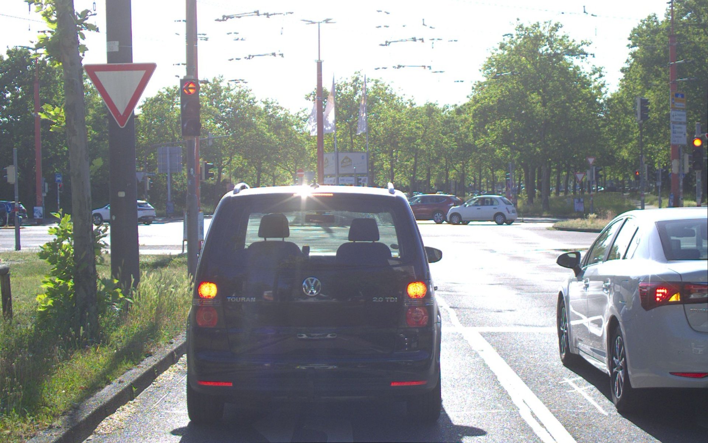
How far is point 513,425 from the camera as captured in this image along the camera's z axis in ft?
28.4

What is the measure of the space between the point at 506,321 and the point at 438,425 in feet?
26.5

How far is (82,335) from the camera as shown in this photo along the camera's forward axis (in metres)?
11.8

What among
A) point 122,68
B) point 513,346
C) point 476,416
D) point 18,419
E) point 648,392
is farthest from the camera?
point 122,68

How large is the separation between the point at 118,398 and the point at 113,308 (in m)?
3.73

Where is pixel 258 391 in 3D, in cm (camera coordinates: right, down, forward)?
(-59, 110, 801)

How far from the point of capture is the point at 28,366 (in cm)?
960

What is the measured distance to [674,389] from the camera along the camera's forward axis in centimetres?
819

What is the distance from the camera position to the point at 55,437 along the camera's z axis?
7551 millimetres

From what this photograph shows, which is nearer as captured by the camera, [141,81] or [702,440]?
[702,440]

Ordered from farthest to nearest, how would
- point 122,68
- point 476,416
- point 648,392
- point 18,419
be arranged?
point 122,68 > point 476,416 > point 648,392 > point 18,419

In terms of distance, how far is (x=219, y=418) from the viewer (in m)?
8.41

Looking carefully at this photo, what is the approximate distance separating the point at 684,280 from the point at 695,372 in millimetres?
591

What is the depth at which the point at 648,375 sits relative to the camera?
27.9 feet

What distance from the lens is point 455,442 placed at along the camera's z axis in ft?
26.5

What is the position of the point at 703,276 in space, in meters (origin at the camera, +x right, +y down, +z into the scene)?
(2.30, 0.38, 8.25)

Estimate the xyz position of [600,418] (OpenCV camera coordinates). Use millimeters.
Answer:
(1753, 1409, 8901)

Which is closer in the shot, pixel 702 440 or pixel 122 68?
pixel 702 440

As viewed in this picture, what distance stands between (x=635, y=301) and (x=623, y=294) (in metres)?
0.45

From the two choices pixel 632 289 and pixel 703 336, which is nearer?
pixel 703 336

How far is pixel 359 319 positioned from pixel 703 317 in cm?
224

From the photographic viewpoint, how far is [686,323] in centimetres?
824

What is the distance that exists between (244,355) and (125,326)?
5.03 metres
